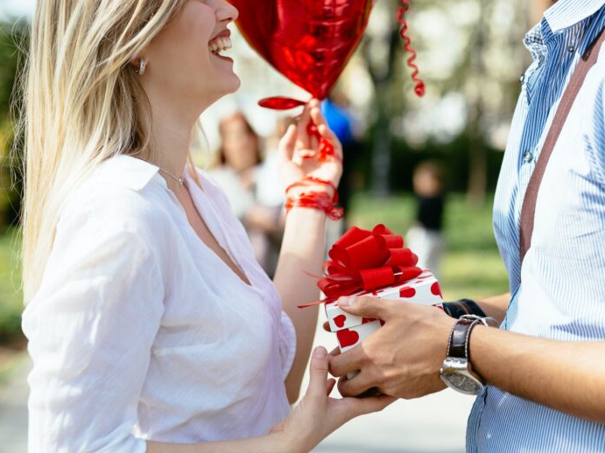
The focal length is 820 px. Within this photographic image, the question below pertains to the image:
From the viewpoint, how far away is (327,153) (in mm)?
2363

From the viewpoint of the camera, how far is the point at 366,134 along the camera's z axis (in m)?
24.9

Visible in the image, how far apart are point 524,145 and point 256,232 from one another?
13.7ft

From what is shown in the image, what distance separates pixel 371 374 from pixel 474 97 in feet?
72.6

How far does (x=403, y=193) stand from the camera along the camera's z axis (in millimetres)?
25376

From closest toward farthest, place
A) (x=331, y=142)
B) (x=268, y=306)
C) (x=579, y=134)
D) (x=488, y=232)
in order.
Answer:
(x=579, y=134) < (x=268, y=306) < (x=331, y=142) < (x=488, y=232)

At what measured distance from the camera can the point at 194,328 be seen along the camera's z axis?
1.69m

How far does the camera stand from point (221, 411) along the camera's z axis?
1.76 metres

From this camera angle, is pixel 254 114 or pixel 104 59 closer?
pixel 104 59

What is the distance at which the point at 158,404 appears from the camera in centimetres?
167

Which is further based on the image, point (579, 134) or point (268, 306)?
point (268, 306)

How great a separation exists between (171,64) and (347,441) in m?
3.30

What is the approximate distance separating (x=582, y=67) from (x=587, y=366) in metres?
0.57

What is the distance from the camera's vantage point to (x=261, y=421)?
1.87 metres

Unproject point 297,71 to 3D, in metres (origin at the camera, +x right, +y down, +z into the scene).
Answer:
(-0.01, -0.44, 2.32)

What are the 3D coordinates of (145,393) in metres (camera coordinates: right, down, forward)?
(-0.31, 0.33, 1.66)

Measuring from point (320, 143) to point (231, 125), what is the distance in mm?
4103

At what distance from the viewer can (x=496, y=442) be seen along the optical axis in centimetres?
163

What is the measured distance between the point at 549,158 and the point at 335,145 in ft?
3.17

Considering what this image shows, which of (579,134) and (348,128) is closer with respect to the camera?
(579,134)

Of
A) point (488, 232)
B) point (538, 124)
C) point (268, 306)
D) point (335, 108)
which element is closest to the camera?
point (538, 124)

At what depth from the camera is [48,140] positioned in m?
1.83

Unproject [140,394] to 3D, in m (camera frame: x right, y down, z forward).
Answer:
(-0.32, 0.33, 1.64)
